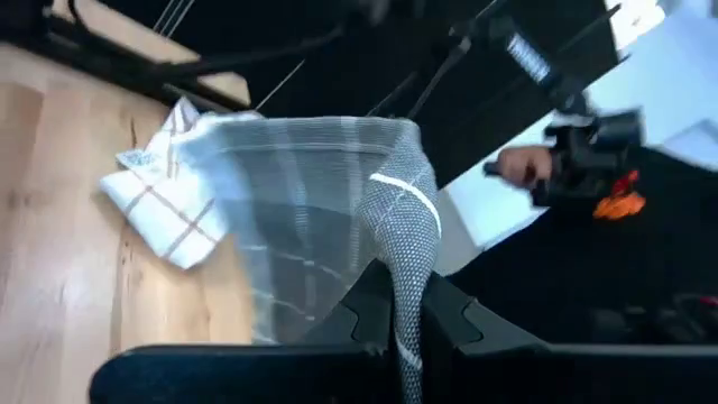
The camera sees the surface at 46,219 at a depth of 13.9 inches.
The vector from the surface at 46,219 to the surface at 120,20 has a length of 15.3 inches.
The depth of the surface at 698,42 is 120.7 inches.
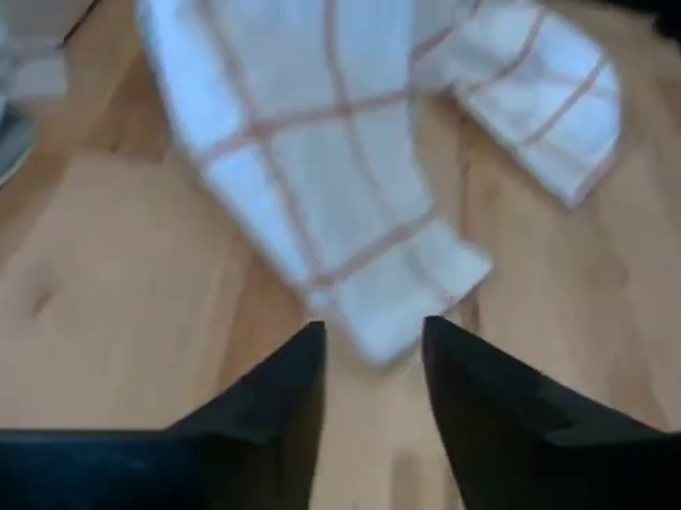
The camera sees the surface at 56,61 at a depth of 11.0 inches.
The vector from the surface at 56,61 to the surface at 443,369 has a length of 12.1 inches.
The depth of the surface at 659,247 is 11.4 inches.
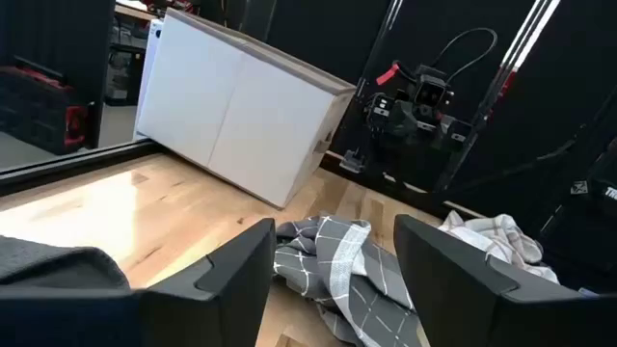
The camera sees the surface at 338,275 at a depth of 11.2 inches.
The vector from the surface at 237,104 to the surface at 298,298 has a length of 11.4 inches.
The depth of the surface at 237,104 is 18.3 inches.
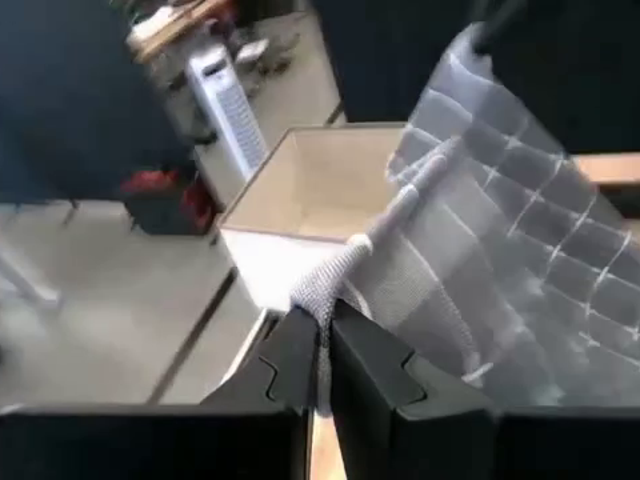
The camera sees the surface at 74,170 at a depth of 102.3 inches.
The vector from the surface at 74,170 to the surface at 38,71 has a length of 24.6 inches.
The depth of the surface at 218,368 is 72.6 inches.
